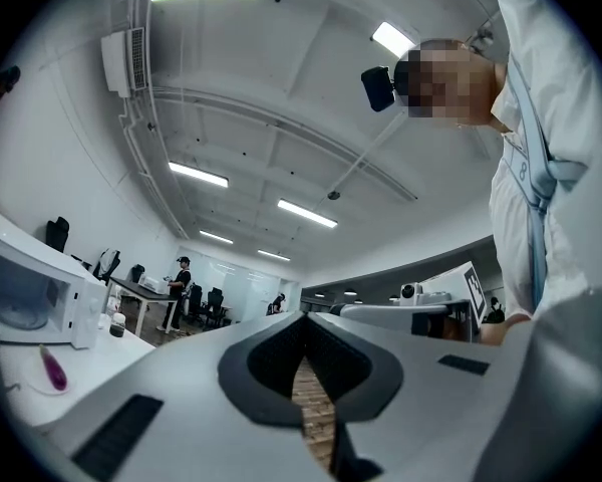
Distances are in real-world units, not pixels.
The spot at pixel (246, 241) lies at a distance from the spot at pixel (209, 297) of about 8.9 feet.
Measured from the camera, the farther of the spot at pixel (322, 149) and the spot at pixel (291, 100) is the spot at pixel (322, 149).
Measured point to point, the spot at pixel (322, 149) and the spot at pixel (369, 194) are 4.7 feet apart.
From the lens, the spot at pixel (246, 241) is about 19.2 feet away.
